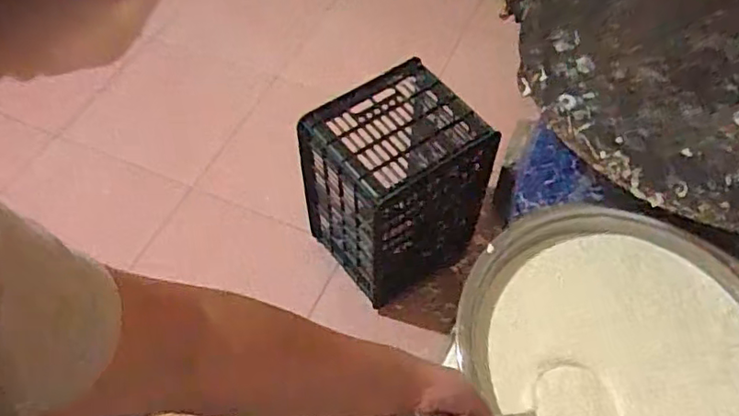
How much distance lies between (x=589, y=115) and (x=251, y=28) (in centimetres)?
156.9

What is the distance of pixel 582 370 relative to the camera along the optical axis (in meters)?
0.77

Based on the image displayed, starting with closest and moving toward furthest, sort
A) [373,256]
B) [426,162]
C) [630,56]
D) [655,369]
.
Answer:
1. [655,369]
2. [630,56]
3. [426,162]
4. [373,256]

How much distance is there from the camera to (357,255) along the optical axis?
1.44m

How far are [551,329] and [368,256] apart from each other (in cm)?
67.0

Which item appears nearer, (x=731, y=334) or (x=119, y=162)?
(x=731, y=334)

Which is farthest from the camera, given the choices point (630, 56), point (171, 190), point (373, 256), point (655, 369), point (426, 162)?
point (171, 190)

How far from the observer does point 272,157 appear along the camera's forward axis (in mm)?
1800

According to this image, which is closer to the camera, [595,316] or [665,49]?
[595,316]

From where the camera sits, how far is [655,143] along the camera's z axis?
0.81 meters

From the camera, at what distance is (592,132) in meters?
0.83

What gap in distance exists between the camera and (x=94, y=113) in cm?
188.7

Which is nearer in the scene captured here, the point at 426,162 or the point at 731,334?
the point at 731,334

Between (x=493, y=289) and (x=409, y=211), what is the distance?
52.7cm

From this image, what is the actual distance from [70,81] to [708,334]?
1.87 metres

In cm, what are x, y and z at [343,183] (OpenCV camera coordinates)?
(-5.6, -5.2, 127.9)

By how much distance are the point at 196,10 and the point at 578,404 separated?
1.84 m

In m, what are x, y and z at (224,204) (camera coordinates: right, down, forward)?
(-0.415, -0.009, 1.727)

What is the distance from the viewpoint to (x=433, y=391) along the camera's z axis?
1.774ft

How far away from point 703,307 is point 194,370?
67.3 cm

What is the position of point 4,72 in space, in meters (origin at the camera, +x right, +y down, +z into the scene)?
(-1.166, -0.433, 1.924)

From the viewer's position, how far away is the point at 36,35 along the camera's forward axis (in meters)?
1.92

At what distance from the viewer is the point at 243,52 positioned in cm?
208.6
